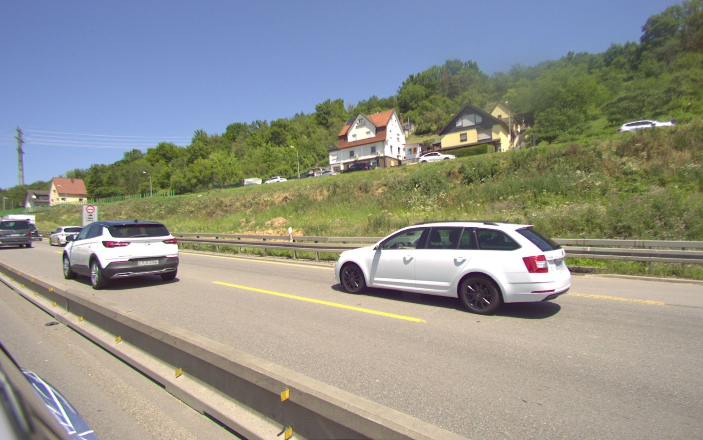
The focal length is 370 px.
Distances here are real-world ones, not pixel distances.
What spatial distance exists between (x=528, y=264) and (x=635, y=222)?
10.2 meters

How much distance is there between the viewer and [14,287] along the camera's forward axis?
829 centimetres

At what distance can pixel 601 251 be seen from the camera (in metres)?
4.89

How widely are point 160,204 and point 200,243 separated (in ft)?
198

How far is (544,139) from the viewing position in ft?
169

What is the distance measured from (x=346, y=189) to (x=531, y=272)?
35.3 metres

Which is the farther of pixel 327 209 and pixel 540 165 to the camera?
pixel 327 209

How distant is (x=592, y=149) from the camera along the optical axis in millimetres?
25923

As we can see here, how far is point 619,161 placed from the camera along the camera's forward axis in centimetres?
2419

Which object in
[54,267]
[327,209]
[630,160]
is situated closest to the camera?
[54,267]

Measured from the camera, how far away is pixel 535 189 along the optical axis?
81.0 ft

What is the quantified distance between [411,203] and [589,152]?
13.1 metres

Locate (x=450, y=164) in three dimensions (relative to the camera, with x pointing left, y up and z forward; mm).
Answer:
(-10717, 5387, 37508)

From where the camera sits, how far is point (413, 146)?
2631 inches

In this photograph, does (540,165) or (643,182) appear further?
(540,165)

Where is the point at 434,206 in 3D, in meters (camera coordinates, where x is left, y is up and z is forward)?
(-6.97, 0.94, 28.82)

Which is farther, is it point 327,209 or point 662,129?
point 327,209

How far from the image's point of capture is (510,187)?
26.1 meters

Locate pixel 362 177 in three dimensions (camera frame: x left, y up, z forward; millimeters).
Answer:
(-2001, 4862, 44617)

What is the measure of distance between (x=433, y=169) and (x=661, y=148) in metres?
17.4

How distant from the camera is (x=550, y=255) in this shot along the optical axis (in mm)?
5205

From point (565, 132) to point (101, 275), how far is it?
58175 mm

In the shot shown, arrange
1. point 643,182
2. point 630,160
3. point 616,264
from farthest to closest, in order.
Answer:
point 630,160, point 643,182, point 616,264
